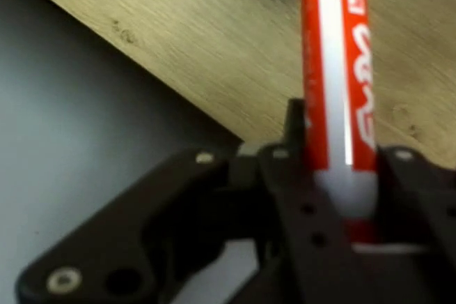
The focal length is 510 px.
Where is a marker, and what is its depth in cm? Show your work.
Position in the image: (337, 62)
Opposite edges: (303, 54), (369, 51)
Apparent span = √((369 - 303)² + (54 - 51)²) = 66 px
True span ≈ 1.7 cm
Distance = focal length × true span / apparent span = 510 × 1.7 / 66 = 13.1 cm
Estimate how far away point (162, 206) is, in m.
0.106
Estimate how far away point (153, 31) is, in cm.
41.2
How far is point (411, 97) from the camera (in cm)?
39.2
